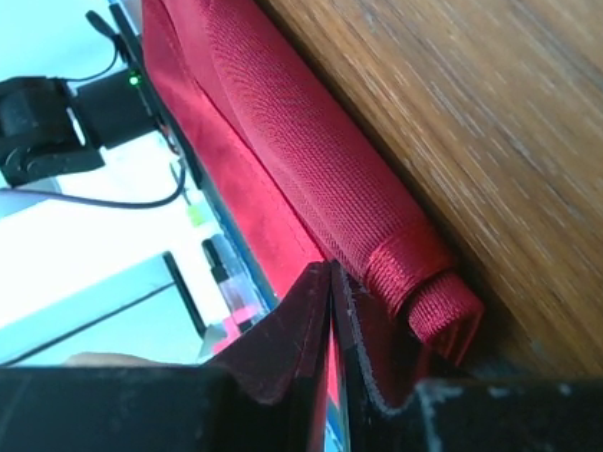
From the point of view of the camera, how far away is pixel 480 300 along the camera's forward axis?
0.281 ft

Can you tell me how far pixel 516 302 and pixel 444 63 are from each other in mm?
33

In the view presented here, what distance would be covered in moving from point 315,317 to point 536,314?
4.1 cm

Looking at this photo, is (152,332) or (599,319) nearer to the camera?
(599,319)

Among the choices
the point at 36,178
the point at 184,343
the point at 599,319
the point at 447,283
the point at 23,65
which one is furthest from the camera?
the point at 184,343

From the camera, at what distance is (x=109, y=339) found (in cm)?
258.8

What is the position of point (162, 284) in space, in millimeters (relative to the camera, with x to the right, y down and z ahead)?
(-635, 269, 2659)

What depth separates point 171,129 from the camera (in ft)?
1.608

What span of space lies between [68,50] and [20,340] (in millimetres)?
2093

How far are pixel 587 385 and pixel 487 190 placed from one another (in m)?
0.039

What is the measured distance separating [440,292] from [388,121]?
0.090ft

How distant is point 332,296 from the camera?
0.384ft

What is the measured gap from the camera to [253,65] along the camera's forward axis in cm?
11.2

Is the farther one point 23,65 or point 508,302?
point 23,65

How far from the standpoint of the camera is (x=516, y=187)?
0.062 m

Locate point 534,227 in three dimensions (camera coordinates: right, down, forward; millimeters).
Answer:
(26, 0, 62)

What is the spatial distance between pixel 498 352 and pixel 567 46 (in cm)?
5.6

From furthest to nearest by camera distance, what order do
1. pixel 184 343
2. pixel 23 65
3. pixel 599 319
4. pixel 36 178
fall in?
pixel 184 343 → pixel 23 65 → pixel 36 178 → pixel 599 319

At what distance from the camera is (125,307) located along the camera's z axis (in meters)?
2.619

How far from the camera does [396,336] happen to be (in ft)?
0.296

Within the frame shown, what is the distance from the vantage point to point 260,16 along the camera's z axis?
0.115 m

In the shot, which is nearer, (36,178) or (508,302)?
(508,302)

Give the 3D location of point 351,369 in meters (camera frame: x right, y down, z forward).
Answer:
(0.007, 0.020, 0.081)
